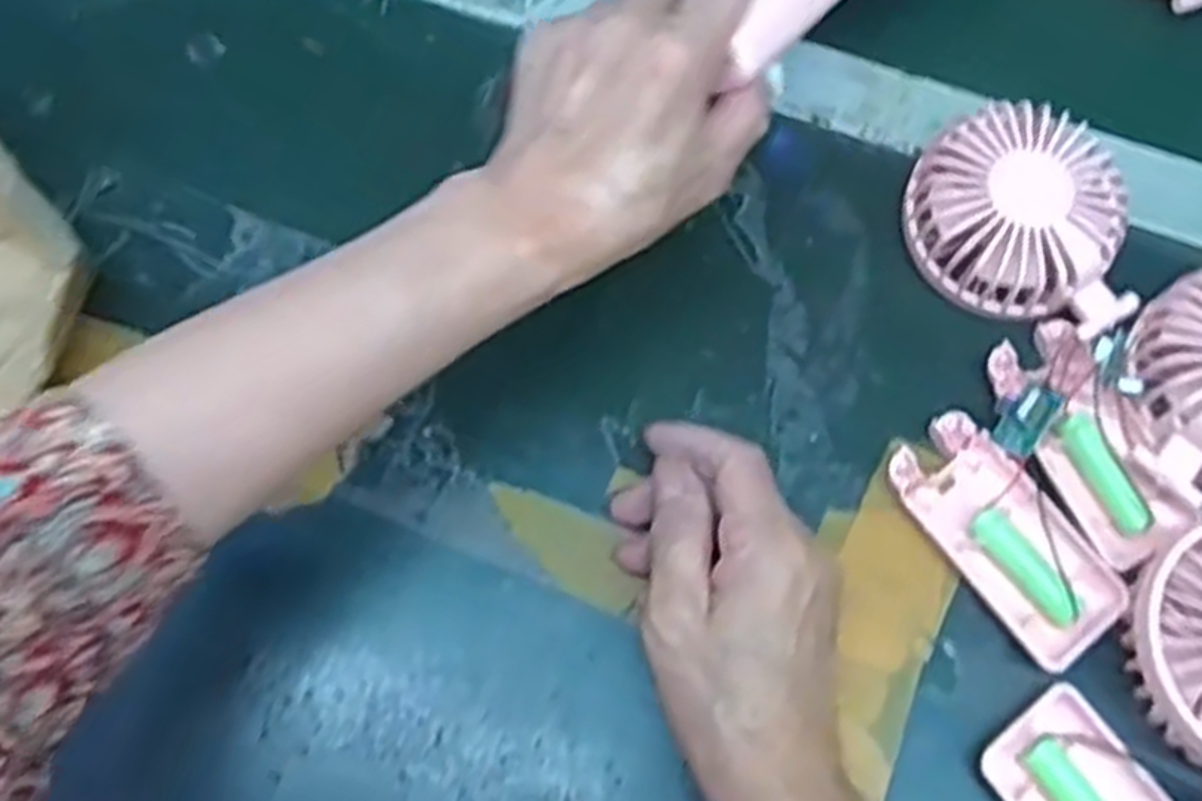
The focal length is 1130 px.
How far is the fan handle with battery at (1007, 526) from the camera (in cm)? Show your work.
Edge pixels: (899, 444), (1084, 653)
Actual size ≈ 10.5 cm
Size in pixels = √((1084 − 899)² + (653 − 444)²) = 279 px
Distance = focal length × actual size / size in pixels = 1130 × 10.5 / 279 = 42.5 cm
